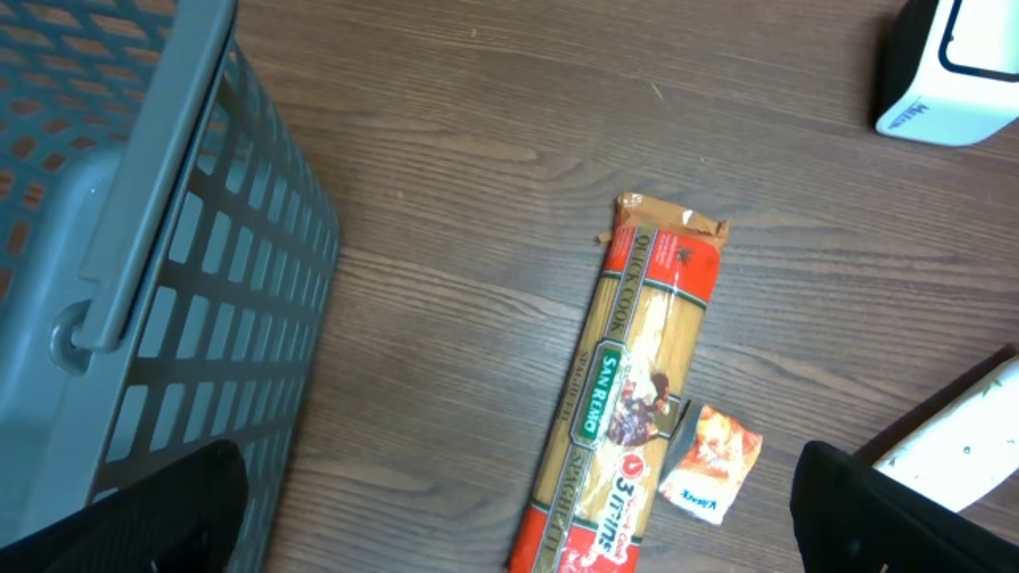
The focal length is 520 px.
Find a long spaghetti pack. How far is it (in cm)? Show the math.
Pixel: (616, 416)
Endpoints: (567, 380), (678, 414)
Size in pixels = sqrt((678 - 567)^2 + (414 - 380)^2) = 116 px
Physical size: about 8.5 cm
Distance from the camera = focal length * physical size / size in pixels = 520 * 8.5 / 116 = 38.1 cm
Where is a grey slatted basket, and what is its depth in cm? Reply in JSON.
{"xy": [171, 228], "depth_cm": 16.3}
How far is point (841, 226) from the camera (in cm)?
43.3
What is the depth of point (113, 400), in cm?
15.0
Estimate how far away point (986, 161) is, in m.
0.45
